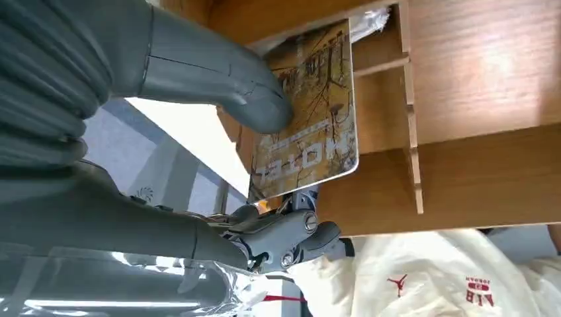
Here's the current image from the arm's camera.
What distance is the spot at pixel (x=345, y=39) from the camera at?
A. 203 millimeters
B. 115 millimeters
B
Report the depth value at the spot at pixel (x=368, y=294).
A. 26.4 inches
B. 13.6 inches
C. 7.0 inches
A
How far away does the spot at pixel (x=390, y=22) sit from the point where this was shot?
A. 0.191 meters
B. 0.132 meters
B
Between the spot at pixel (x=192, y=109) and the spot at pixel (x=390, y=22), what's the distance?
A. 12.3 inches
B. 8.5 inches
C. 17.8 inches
B
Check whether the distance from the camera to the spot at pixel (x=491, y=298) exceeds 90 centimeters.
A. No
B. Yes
A
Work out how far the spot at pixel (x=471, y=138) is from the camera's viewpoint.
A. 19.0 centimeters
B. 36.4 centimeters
A
